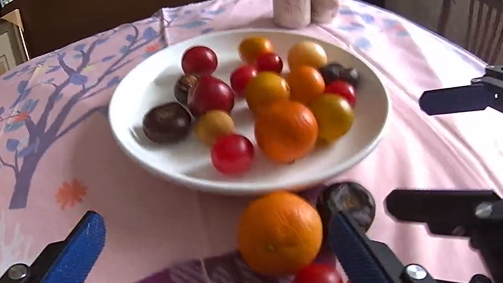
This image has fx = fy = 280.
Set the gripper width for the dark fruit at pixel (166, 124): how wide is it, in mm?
Around 41mm.

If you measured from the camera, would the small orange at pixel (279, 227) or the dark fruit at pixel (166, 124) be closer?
The small orange.

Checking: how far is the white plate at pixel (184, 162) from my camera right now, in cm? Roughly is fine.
Around 21cm.

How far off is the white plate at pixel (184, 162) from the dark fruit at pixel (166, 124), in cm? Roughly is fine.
Around 4cm.

